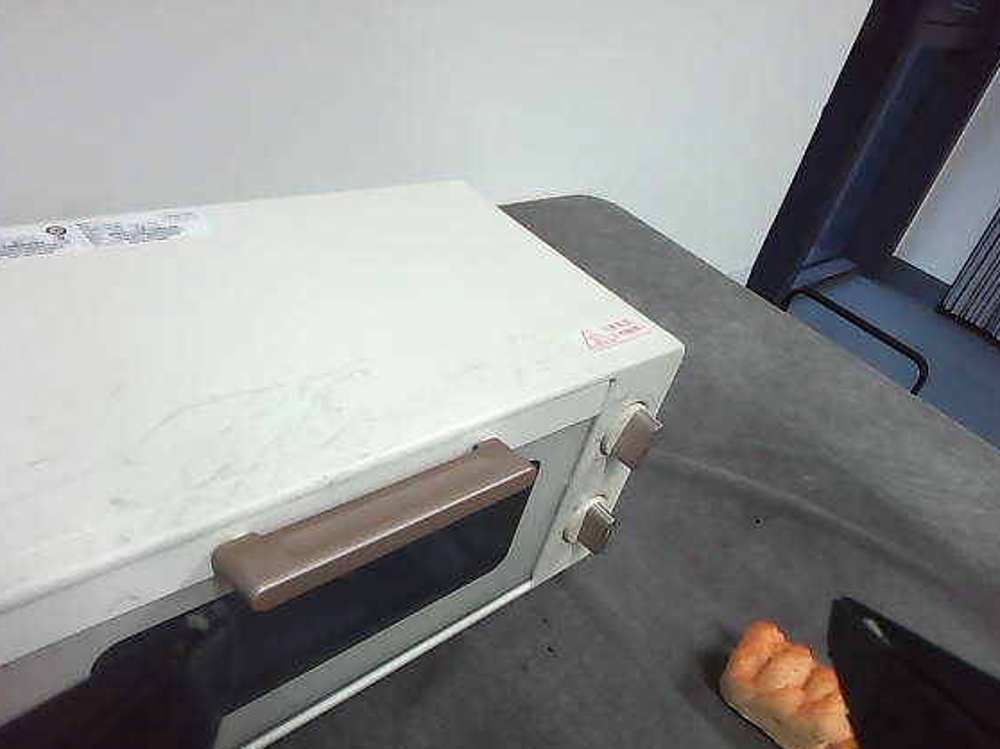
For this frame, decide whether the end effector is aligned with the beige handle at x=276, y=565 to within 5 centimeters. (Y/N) N.
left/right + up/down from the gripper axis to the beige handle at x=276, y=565 9.0 centimeters left, 7.1 centimeters down.
